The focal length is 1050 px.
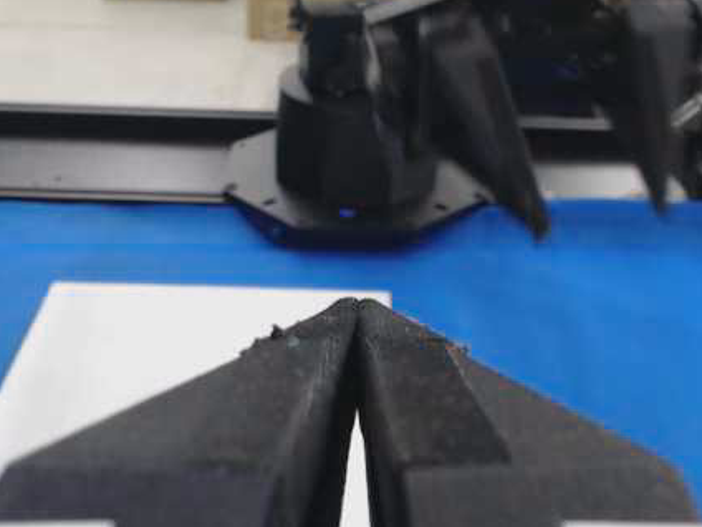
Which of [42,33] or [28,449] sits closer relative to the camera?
[28,449]

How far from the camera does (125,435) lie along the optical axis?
2.85 inches

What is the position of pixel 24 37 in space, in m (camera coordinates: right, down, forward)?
(-1.001, -0.692, 3.238)

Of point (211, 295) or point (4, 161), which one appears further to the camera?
point (4, 161)

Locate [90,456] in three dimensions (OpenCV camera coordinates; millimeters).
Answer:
(-17, 12, 67)

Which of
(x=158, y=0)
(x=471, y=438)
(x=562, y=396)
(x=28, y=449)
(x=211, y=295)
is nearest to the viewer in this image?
(x=471, y=438)

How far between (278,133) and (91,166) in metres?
0.166

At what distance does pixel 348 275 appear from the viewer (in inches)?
28.29

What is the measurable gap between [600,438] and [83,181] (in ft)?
2.586

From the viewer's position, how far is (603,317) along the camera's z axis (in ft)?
2.239

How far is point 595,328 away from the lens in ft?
0.486

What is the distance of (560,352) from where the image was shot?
0.649 m

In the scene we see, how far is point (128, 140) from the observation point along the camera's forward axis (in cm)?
89.1

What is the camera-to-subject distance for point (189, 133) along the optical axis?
2.943 feet

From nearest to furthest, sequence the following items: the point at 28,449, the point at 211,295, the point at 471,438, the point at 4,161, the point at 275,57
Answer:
the point at 471,438 → the point at 28,449 → the point at 211,295 → the point at 4,161 → the point at 275,57

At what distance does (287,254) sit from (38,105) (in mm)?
315

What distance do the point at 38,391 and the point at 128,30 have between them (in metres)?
3.350

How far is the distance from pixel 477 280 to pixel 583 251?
0.093 metres

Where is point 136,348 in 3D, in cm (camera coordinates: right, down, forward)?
(-3.2, 1.3, 15.7)

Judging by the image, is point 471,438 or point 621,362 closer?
point 471,438

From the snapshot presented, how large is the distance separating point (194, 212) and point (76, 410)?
66.4 centimetres

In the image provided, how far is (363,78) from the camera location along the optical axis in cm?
73.3

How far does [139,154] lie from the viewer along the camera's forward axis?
0.868m
